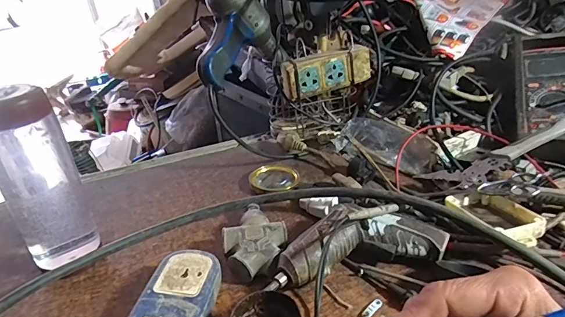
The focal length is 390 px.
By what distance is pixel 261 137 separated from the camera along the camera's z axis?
2.225 ft

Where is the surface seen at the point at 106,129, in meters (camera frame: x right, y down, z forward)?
(-1.032, -0.172, 2.298)

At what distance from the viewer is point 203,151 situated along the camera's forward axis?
2.133ft

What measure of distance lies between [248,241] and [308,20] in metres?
0.351

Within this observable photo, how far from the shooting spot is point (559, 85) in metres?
0.561

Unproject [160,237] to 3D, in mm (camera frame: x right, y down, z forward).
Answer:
(-142, 92, 453)

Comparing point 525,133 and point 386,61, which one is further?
point 386,61

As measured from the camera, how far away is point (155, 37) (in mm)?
1638

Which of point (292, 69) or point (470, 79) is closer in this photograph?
point (292, 69)

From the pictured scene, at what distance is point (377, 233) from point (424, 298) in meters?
0.185

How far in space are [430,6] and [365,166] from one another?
0.346 metres

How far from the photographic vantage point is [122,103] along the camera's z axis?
2265 millimetres

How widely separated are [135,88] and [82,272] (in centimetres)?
189.8

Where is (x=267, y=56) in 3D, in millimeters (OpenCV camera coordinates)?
(-22, -155, 593)

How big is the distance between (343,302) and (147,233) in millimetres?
225

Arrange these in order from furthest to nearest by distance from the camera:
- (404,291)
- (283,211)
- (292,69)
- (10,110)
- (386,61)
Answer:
(386,61)
(292,69)
(283,211)
(404,291)
(10,110)

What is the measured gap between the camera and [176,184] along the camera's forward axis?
21.70 inches

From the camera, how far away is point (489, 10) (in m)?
0.730

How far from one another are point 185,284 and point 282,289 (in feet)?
0.290

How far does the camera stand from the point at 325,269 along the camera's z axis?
37.3cm

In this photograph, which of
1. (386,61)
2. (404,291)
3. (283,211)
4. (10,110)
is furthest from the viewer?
(386,61)

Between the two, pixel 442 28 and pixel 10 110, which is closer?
pixel 10 110

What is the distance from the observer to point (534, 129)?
0.531 meters
